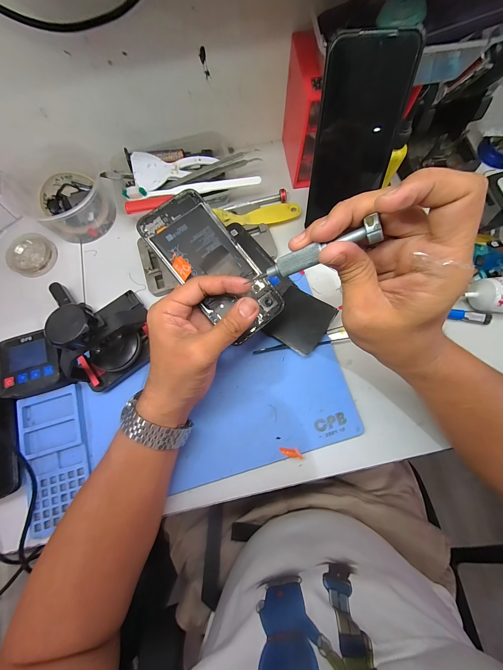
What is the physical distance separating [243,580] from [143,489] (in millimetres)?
203

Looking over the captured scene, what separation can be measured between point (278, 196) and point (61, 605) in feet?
1.602

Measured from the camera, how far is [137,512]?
0.730 ft

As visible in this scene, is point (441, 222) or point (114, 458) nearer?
point (441, 222)

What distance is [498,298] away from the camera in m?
0.291

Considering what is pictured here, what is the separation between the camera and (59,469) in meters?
0.280

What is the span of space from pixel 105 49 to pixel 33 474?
46.3cm

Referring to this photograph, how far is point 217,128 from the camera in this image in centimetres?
35.5

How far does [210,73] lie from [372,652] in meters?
0.615

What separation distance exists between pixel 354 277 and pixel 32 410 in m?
0.379

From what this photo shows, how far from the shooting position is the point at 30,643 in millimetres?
193

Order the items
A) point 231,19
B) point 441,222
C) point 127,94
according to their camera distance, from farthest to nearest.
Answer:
1. point 127,94
2. point 231,19
3. point 441,222

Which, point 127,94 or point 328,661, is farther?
point 127,94

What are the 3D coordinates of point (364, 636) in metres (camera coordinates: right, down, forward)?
(0.102, 0.270, 0.222)

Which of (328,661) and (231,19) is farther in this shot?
(231,19)

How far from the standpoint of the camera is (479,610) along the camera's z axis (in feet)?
2.448

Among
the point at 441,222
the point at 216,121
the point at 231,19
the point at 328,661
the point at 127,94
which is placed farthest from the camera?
the point at 216,121

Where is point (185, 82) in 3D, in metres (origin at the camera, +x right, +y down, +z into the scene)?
(-0.081, -0.310, 0.305)

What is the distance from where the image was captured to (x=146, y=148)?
35.9cm

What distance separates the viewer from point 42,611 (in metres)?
0.196

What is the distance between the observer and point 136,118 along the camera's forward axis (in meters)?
0.330

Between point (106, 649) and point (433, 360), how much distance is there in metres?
0.381

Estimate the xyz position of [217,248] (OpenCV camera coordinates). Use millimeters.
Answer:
(-35, -89, 255)
